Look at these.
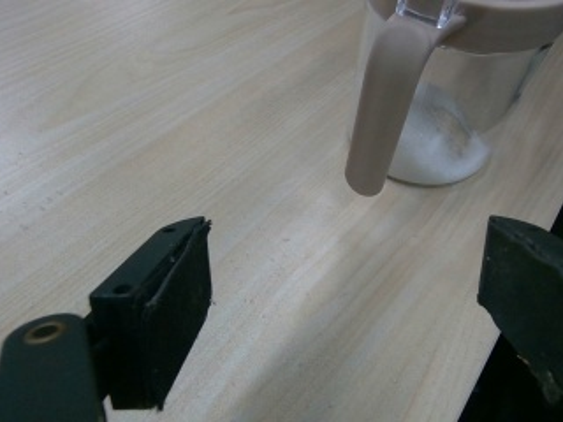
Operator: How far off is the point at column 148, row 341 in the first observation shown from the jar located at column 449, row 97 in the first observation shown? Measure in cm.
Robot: 14.0 cm.
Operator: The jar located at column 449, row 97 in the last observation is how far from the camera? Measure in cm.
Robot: 14.9 cm.
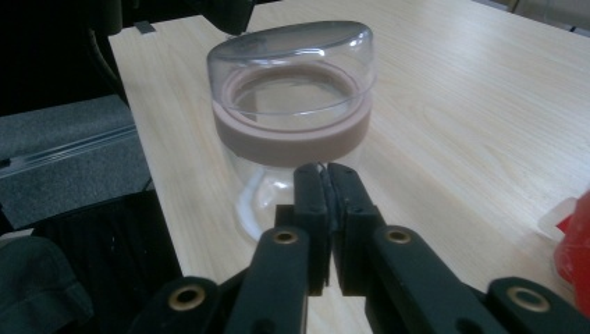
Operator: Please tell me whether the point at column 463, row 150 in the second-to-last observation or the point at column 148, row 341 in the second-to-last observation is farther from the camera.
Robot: The point at column 463, row 150 in the second-to-last observation.
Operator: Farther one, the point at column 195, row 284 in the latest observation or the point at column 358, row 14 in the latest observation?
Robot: The point at column 358, row 14 in the latest observation.
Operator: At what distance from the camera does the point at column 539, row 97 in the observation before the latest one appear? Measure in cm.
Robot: 23.7 cm.
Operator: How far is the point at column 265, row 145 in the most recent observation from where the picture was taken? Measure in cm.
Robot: 12.5 cm.
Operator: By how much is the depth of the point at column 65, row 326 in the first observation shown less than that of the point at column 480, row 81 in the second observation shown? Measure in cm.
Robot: 27.2 cm.
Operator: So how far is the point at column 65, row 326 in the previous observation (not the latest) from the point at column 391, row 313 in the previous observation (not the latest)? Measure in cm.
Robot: 11.8 cm.
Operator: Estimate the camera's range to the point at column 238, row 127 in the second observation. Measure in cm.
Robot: 12.8 cm.
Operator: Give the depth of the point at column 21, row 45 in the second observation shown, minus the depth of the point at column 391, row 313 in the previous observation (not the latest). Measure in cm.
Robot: 87.5 cm.
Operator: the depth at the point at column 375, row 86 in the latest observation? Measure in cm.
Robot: 33.1 cm.
